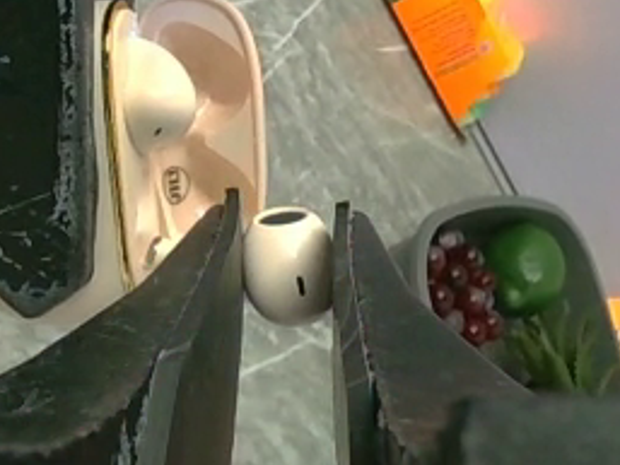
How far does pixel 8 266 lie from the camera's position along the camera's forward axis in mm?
142

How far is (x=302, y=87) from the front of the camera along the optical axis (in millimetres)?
648

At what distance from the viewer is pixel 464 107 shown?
0.767m

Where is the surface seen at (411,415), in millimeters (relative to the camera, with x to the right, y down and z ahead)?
(8, 13, 73)

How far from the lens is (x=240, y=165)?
16.7cm

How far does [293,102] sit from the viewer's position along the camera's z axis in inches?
24.99

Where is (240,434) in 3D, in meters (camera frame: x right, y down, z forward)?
(-0.037, 0.107, 0.528)

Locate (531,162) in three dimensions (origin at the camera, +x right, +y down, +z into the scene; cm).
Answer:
(19.9, -6.3, 84.7)

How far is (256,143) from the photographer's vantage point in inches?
6.53

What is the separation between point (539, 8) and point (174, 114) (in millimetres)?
682

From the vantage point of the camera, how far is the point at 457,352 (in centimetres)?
9.0

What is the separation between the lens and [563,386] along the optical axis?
69.1 centimetres

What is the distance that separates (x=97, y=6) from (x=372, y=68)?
0.589m

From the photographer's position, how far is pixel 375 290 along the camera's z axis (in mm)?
107
